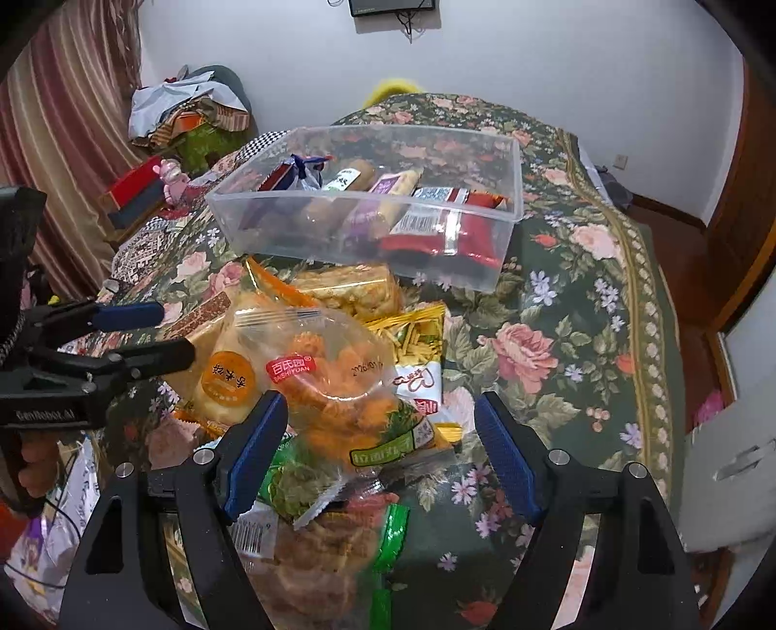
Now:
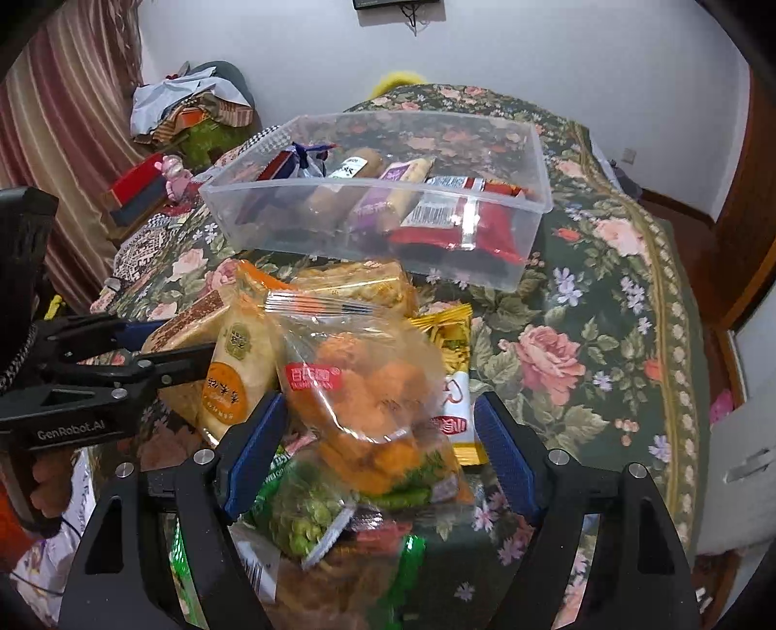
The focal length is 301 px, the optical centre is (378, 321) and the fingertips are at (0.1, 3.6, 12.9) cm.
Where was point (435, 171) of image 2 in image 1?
[425, 180]
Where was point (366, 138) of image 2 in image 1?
[360, 146]
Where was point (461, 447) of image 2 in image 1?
[439, 427]
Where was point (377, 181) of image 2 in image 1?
[368, 193]
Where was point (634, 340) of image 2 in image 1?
[607, 337]
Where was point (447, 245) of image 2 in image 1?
[431, 251]
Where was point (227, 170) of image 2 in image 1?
[230, 179]
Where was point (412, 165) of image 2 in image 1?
[402, 177]
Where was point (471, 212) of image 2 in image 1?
[453, 221]
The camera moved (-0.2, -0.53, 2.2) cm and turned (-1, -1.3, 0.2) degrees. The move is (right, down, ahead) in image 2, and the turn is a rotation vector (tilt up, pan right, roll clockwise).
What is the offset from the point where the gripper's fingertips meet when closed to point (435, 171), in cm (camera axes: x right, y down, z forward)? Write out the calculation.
In image 1: (425, 180)
Lens distortion: too large to triangulate
Depth by eye ≈ 27.6 cm
Right of the camera ≈ 5.8 cm
Down from the camera ≈ -15.4 cm
Offset = (right, down, depth) − fingertips = (5.8, -15.4, 27.6) − (0.1, 3.6, 12.9) = (5.7, -19.0, 14.7) cm
If I closed now, would that point be between the fingertips? no
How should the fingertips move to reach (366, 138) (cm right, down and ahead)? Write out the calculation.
In image 1: (360, 146)
Lens distortion: too large to triangulate
Depth by eye ≈ 27.2 cm
Right of the camera ≈ -1.3 cm
Down from the camera ≈ -19.2 cm
Offset = (right, down, depth) − fingertips = (-1.3, -19.2, 27.2) − (0.1, 3.6, 12.9) = (-1.4, -22.8, 14.3) cm
If I closed now, would that point be between the fingertips? no
